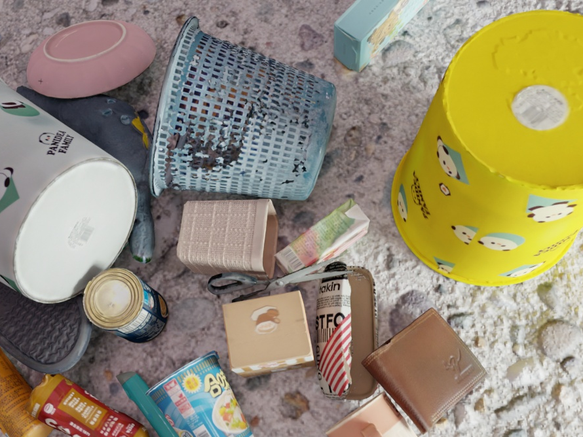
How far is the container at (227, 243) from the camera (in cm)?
76.4
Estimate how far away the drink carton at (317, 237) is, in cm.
75.8
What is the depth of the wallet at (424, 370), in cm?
68.0
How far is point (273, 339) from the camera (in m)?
0.674
